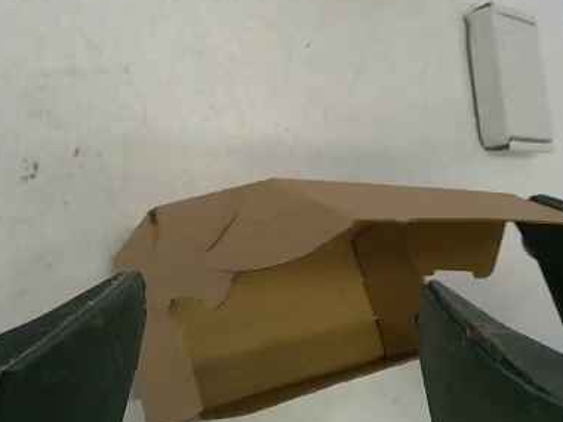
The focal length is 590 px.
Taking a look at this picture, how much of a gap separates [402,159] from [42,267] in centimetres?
28.5

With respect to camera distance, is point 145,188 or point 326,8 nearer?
point 145,188

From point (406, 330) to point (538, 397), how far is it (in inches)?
12.78

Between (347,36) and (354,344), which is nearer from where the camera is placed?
(354,344)

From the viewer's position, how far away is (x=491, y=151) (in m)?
0.541

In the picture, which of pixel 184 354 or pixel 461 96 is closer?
pixel 184 354

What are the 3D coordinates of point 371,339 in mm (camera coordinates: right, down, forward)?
(63, 90, 403)

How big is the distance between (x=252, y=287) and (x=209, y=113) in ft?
0.366

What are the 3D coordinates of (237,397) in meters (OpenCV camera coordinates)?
(-0.026, 0.110, 0.341)

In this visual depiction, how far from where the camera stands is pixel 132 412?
1.023ft

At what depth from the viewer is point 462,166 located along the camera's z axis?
511mm

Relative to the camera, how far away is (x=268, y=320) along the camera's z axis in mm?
362

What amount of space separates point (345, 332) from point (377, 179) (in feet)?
0.401

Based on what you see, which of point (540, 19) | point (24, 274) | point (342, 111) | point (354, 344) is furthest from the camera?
point (540, 19)

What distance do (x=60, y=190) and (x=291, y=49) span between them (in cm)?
19.2

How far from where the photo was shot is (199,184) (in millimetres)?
355

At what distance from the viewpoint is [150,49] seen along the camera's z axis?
0.347 meters

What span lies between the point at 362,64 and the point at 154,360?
283 mm

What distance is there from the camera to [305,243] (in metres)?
0.195

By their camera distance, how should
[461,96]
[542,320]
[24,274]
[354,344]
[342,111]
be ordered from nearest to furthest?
1. [24,274]
2. [354,344]
3. [342,111]
4. [461,96]
5. [542,320]

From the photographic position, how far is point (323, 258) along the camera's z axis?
15.59 inches

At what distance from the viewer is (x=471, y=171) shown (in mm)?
520

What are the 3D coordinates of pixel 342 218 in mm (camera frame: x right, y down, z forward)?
(20, 2, 187)
